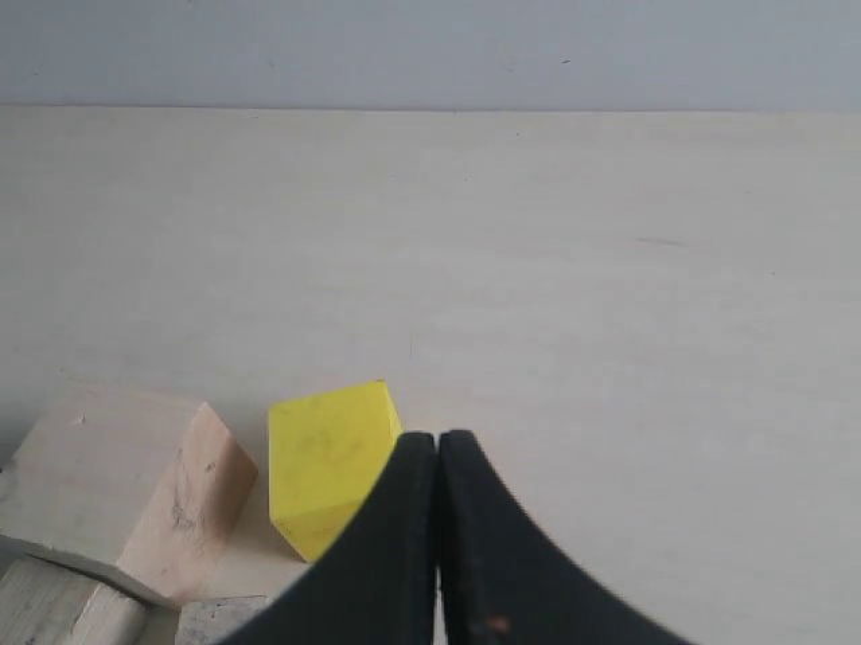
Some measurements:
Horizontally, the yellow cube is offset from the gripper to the left.
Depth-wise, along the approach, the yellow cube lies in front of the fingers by 16.9 cm.
